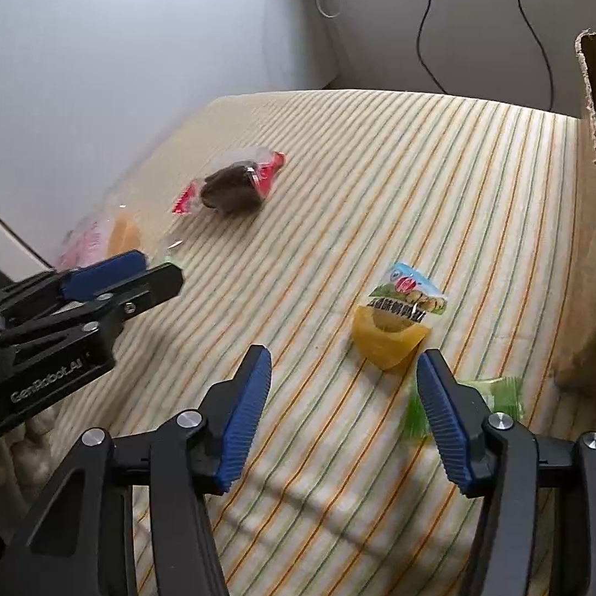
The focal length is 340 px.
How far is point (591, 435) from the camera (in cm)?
6.1
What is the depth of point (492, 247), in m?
0.16
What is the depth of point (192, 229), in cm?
23.2
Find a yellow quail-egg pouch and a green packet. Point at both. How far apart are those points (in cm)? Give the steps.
Yellow quail-egg pouch: pixel (403, 307), depth ≈ 13.3 cm
Green packet: pixel (501, 394), depth ≈ 11.5 cm
Difference in the image plane ≈ 5.0 cm
Depth difference = 13.3 − 11.5 = 1.8 cm
Total distance = √(difference in the image plane² + depth difference²) = √(5.0² + 1.8²) = 5.3 cm
